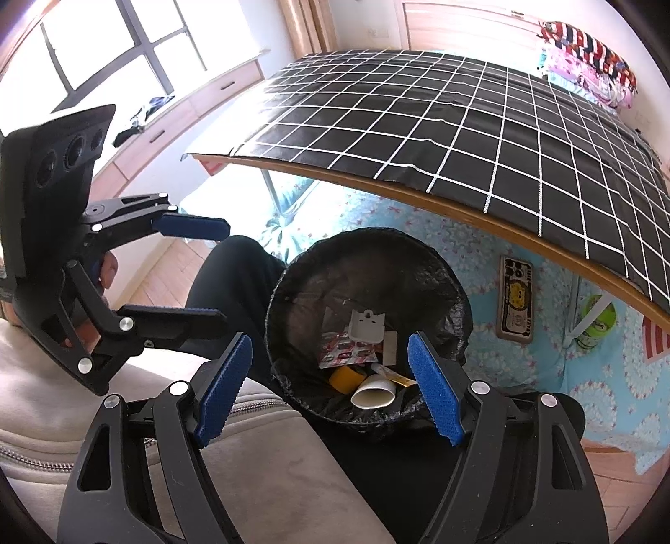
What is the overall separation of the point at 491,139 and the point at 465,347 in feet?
0.72

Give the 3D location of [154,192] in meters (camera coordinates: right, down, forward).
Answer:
(-1.025, -0.464, 1.155)

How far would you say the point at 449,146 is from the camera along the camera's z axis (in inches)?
8.42

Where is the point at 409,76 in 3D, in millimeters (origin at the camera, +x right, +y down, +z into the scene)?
(125, -327, 322)

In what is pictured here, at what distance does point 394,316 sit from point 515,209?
0.26 meters

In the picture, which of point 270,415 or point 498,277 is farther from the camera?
point 498,277

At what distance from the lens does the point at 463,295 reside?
247 mm

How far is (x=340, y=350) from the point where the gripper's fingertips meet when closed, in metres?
0.28

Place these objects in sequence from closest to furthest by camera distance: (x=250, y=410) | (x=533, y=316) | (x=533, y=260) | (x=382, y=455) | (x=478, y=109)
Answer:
(x=250, y=410) → (x=382, y=455) → (x=478, y=109) → (x=533, y=316) → (x=533, y=260)

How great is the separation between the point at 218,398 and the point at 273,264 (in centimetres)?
42.4

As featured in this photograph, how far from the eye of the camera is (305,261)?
1.090 ft

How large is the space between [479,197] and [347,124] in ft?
0.60

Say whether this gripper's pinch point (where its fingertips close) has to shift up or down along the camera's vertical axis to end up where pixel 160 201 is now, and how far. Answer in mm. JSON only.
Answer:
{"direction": "up", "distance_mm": 93}

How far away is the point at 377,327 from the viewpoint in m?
0.40

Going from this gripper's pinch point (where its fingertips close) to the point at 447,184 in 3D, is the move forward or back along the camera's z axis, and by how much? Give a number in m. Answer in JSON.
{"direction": "forward", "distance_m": 0.059}

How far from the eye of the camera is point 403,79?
0.32m

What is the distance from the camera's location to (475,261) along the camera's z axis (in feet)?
1.38

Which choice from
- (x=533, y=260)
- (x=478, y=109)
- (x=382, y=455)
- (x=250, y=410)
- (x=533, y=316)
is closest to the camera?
(x=250, y=410)

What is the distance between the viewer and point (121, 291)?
3.983 feet

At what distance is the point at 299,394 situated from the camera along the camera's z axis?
266mm

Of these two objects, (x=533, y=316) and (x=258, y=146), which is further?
(x=533, y=316)

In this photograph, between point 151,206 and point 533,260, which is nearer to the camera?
point 151,206

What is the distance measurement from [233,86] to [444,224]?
158.5 centimetres

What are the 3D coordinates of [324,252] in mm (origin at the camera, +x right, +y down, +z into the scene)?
(-12, -27, 337)

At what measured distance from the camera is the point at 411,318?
1.142ft

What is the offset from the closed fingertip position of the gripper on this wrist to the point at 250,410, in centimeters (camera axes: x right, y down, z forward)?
(-5.9, 5.8, 2.5)

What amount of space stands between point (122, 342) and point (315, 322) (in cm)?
31.8
